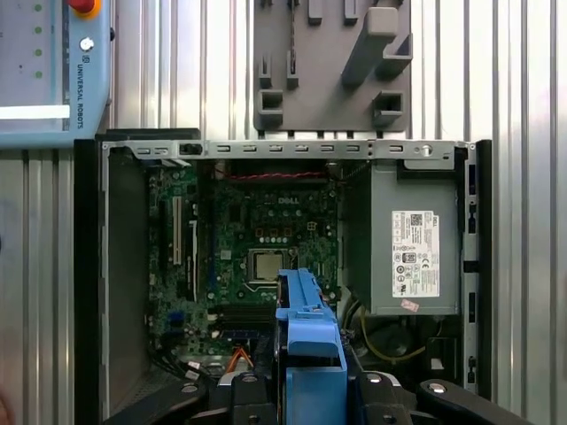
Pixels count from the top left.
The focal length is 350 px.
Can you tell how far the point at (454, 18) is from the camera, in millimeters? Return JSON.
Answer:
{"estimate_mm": 473}
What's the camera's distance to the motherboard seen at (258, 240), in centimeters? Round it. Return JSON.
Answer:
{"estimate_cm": 45}
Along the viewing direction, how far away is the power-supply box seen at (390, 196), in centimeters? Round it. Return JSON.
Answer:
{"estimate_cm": 31}
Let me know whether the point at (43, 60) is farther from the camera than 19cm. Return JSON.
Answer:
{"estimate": true}
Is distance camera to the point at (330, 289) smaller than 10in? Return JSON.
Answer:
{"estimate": false}
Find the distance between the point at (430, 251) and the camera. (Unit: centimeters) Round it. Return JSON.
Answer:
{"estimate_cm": 31}
